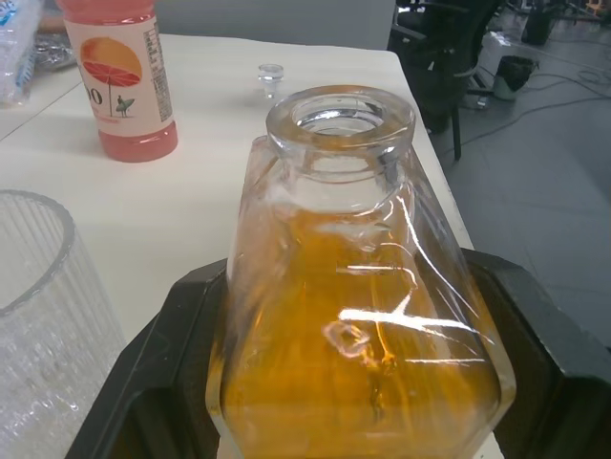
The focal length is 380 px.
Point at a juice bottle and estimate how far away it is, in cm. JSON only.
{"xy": [113, 33], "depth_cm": 25.5}
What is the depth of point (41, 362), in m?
0.105
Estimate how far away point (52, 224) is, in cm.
12.5
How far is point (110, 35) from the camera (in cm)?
25.5
